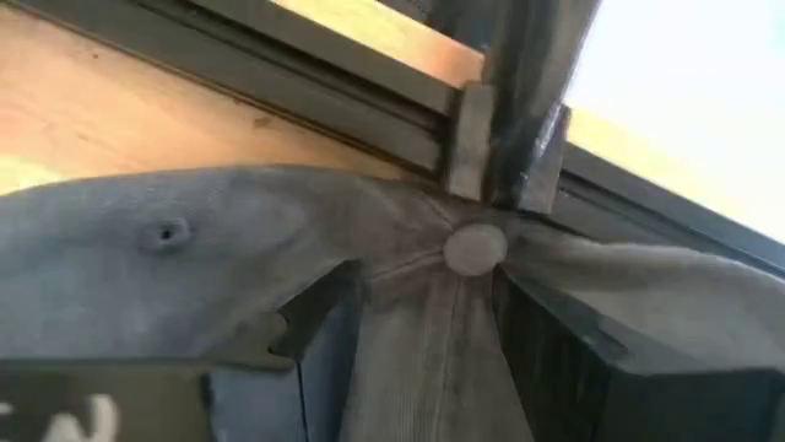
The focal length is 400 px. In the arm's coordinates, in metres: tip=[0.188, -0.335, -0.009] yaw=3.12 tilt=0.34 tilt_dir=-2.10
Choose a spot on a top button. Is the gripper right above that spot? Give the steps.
Top button: at (474, 247)
Going straight down, the gripper lands at: (424, 282)
Gap right in the image: about 0.015 m
Gap up in the image: about 0.009 m
Image right, in the arm's axes = (cos(yaw), sin(yaw)) = (cos(3.12), sin(3.12)) = (-1.000, 0.022)
Image up, in the arm's axes = (-sin(yaw), cos(yaw)) = (-0.022, -1.000)
Move = gap right * image right + gap up * image up = 0.015 * (-1.000, 0.022) + 0.009 * (-0.022, -1.000) = (-0.015, -0.009) m
Goal = tip + move = (0.188, -0.335) + (-0.015, -0.009) = (0.173, -0.344) m
Length of the move = sqrt((-0.015)^2 + (-0.009)^2) = 0.017 m
Lined up (within 0.02 m)? 0.017 < 0.02, so yes
